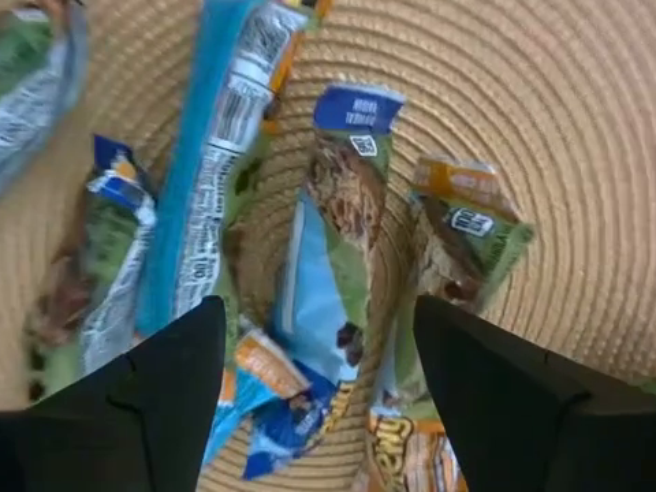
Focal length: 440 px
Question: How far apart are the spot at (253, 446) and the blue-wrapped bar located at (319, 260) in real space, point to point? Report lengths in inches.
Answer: 2.7 inches

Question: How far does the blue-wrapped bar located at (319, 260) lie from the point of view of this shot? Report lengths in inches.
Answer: 5.3 inches

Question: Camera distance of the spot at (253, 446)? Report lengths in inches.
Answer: 5.8 inches

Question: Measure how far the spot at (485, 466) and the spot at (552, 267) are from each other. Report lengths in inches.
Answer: 4.1 inches

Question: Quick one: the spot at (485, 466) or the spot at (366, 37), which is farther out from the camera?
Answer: The spot at (366, 37)

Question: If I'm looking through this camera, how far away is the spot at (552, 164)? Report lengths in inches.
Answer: 6.1 inches

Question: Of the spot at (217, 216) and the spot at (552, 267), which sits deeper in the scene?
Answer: The spot at (552, 267)

